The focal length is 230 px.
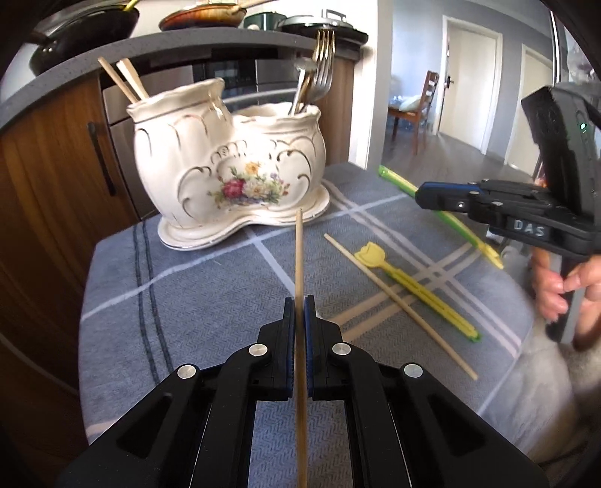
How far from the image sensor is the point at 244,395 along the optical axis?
0.187ft

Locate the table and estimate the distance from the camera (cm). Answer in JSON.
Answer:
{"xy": [188, 285], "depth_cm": 18.7}

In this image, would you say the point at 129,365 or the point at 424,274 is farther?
the point at 424,274

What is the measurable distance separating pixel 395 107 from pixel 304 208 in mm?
2208

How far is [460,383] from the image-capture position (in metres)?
0.116

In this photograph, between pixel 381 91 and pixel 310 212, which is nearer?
pixel 310 212

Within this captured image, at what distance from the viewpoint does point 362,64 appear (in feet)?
2.595

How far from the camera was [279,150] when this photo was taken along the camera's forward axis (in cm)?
17.1

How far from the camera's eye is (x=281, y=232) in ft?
0.790

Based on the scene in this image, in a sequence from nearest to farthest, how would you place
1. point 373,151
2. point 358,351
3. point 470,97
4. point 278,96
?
point 358,351, point 278,96, point 373,151, point 470,97

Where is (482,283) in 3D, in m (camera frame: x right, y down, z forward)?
(0.186, 0.036, 0.182)

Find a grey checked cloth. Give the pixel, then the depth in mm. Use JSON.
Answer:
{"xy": [225, 300], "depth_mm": 178}

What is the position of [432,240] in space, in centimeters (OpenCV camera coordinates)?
(14.8, -0.9, 22.9)

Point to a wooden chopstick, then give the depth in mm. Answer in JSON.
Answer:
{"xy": [299, 255], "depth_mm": 155}

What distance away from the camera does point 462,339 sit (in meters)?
0.142

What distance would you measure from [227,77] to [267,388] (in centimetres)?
60.2

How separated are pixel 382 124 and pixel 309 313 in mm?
1307

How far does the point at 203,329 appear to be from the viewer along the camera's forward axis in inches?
6.19

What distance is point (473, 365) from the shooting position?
12.4 cm

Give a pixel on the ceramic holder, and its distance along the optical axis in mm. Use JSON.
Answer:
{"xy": [233, 165], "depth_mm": 170}

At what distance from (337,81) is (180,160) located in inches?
36.67
